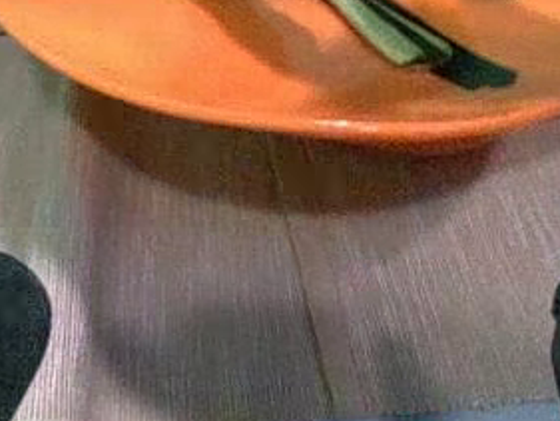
How far does the camera sit from the spot at pixel (264, 324)?
23.6 cm.
Between the spot at pixel (242, 162) and the spot at pixel (122, 72), what's the distance?
6.8 cm.
What's the depth to the spot at pixel (122, 72)?
22.7 cm.
